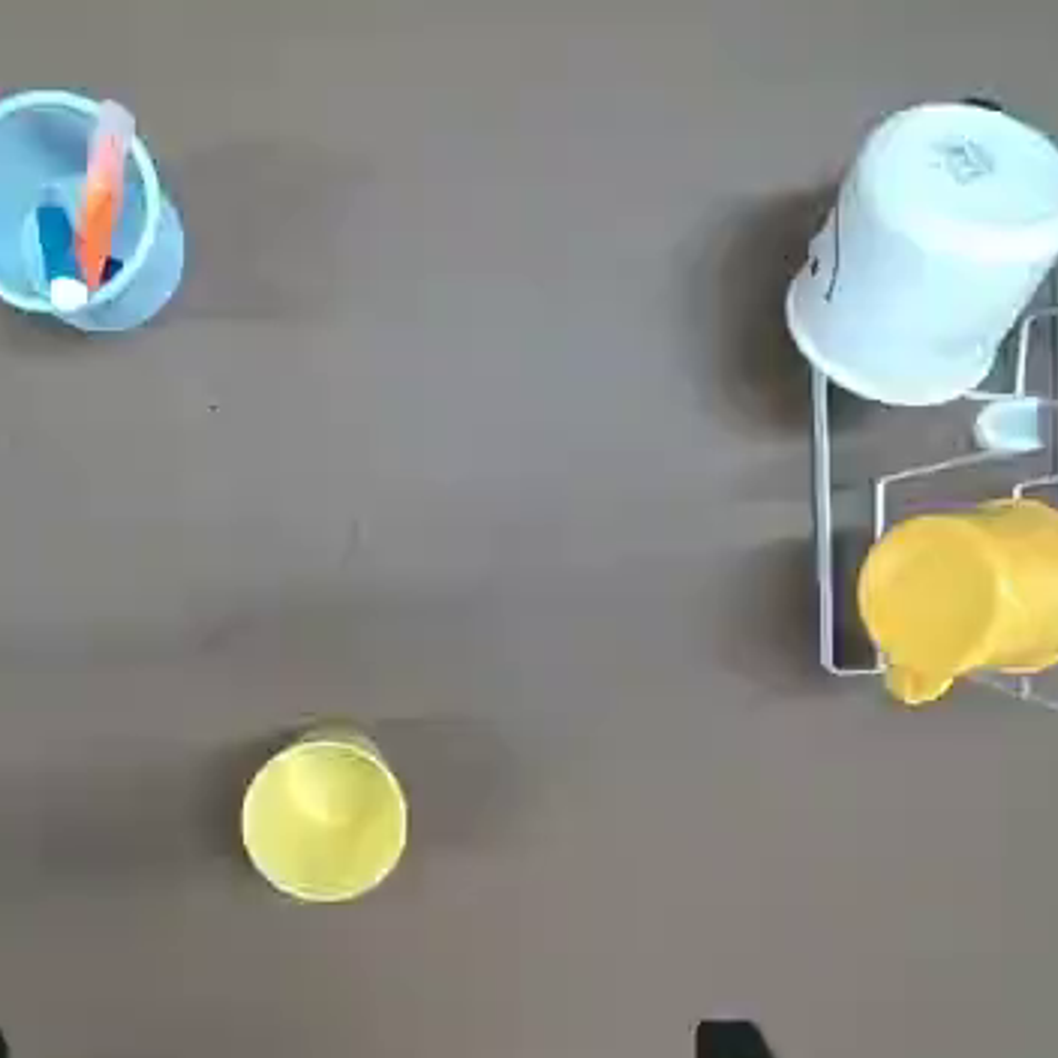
Input: A puck slides from the blue IKEA cup at <19, 157> horizontally toward the left border of the image. Will it go over the image's central vertical line?
Output: No.
Input: When the blue IKEA cup at <19, 157> and the white mug at <954, 211> are slid together sideways, which edge of the white mug at <954, 211> makes contact, left or right?
Output: Left.
